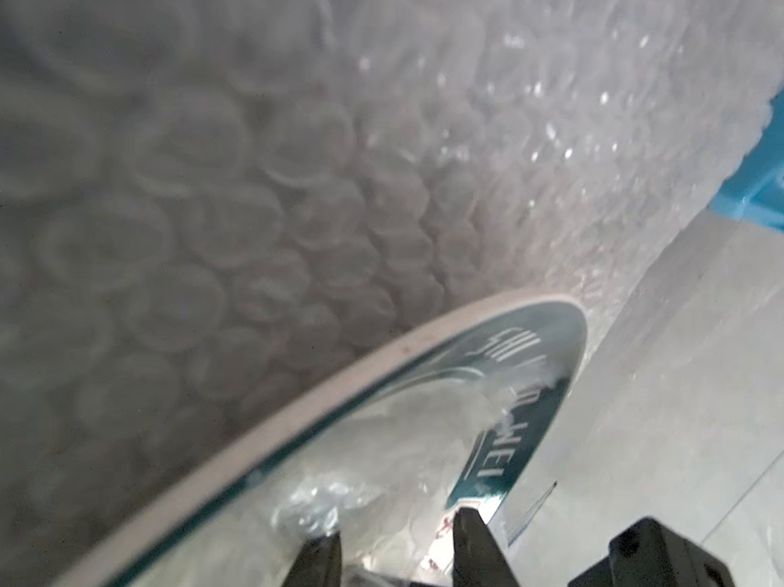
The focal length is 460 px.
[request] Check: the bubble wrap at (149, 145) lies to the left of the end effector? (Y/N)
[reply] Y
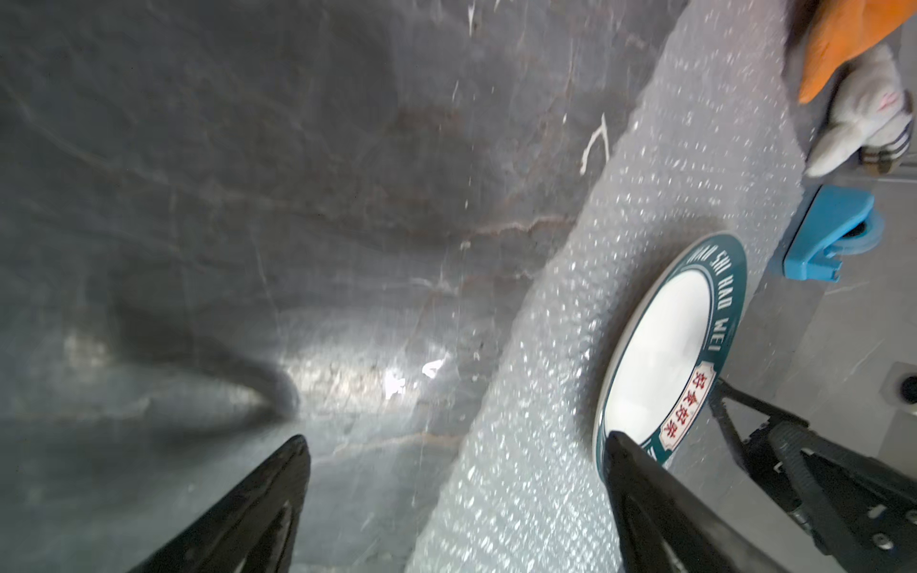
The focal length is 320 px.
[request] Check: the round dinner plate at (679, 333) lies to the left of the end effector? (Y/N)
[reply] N
